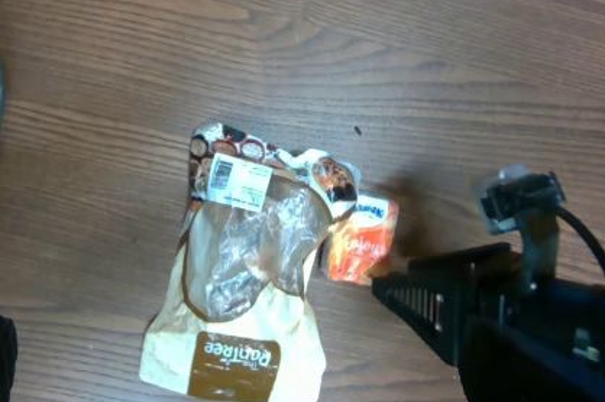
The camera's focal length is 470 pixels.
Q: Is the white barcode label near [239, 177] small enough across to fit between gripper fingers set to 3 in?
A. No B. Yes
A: B. Yes
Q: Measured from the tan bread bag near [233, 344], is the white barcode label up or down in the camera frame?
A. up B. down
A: A. up
